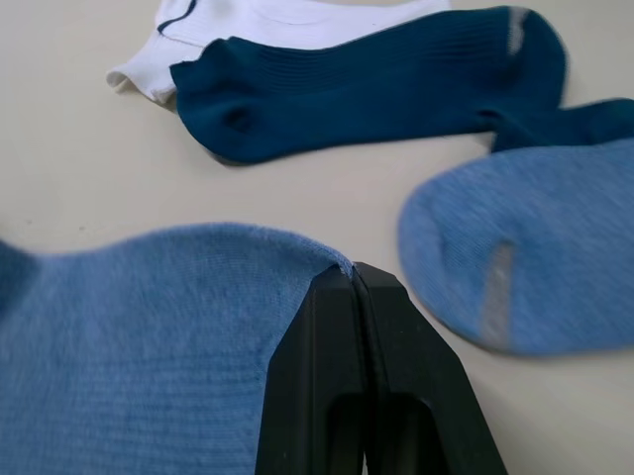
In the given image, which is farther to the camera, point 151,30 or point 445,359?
point 151,30

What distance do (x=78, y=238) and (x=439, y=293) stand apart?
149mm

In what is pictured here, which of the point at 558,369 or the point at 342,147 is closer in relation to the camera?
the point at 558,369

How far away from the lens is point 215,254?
0.12 meters

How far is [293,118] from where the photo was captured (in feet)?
0.65

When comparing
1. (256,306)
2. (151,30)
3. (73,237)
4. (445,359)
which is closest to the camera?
(445,359)

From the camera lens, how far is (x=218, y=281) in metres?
0.12

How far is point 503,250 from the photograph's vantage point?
14.1 cm

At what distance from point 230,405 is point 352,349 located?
2.29 inches

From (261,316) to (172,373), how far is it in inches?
1.25

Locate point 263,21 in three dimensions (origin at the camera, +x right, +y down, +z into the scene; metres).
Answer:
(-0.035, -0.145, 0.256)

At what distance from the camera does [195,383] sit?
0.11 meters

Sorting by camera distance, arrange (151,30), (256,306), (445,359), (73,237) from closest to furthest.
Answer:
1. (445,359)
2. (256,306)
3. (73,237)
4. (151,30)

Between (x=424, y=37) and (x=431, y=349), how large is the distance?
0.19 m

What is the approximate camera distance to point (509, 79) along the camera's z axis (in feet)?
0.63

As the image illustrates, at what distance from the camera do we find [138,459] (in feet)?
0.34

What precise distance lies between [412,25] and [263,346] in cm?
18.7

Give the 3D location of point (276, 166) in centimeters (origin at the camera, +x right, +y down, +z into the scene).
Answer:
(-1.8, -3.4, 18.7)

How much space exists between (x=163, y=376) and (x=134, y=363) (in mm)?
12

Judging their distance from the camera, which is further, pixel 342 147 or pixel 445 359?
pixel 342 147

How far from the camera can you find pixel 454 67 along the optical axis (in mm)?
196

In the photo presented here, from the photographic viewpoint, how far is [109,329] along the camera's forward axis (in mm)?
127

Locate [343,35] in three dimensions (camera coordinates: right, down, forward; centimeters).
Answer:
(1.8, -12.7, 24.1)
